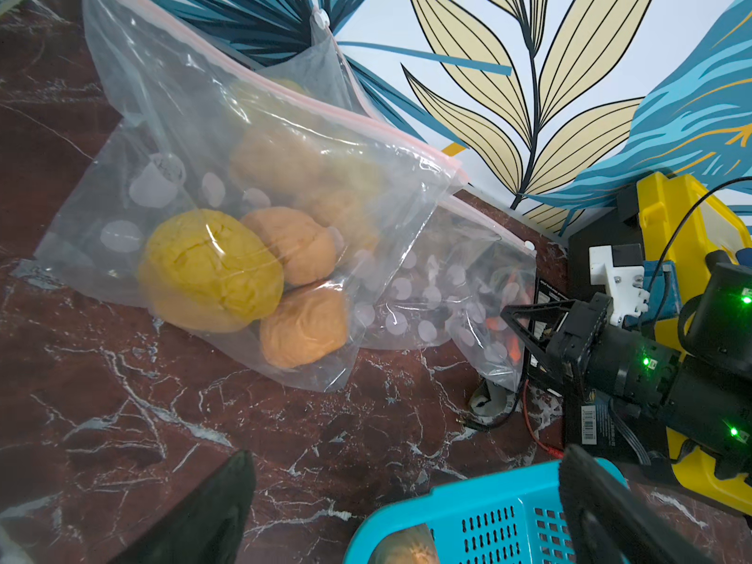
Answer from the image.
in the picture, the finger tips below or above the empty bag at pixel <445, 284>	below
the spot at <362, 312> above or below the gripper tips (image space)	above
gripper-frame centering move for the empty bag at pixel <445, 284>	5cm to the right and 10cm down
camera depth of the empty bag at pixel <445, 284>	40cm
